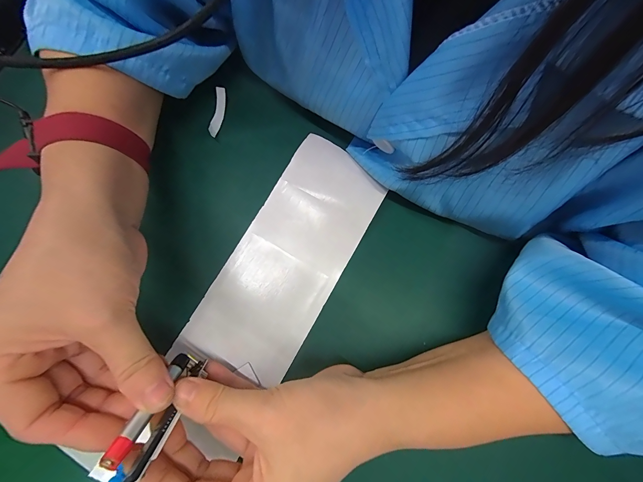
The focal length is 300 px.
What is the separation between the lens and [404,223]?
9.29 inches

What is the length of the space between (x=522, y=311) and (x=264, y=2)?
0.816 ft

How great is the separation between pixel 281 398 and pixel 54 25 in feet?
0.81

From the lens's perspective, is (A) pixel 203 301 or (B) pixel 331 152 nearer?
(A) pixel 203 301

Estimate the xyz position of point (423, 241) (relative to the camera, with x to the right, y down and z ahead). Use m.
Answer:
(0.082, 0.000, 0.237)

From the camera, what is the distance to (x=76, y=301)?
0.13m

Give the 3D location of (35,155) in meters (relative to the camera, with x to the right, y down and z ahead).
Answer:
(-0.150, -0.045, 0.156)

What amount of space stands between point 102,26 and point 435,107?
0.20m

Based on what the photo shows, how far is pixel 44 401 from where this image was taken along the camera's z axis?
13.6cm

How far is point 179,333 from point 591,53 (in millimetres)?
272

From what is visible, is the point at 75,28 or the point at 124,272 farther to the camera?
the point at 75,28

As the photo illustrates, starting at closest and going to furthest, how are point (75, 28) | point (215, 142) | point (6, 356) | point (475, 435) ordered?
point (6, 356), point (475, 435), point (75, 28), point (215, 142)

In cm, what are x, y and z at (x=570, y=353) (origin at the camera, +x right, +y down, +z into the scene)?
(12.7, 5.7, 15.1)

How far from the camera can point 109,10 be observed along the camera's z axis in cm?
18.3

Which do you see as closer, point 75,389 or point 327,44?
point 75,389

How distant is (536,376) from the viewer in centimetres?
15.2

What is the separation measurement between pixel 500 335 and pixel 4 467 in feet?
3.07

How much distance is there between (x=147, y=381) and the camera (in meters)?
0.14

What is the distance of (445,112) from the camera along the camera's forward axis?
0.17 metres

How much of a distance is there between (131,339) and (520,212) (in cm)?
22.5

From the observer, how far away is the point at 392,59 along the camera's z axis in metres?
0.17

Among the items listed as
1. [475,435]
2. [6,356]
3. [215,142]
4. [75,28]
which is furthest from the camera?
[215,142]

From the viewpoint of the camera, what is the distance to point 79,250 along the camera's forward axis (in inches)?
5.28
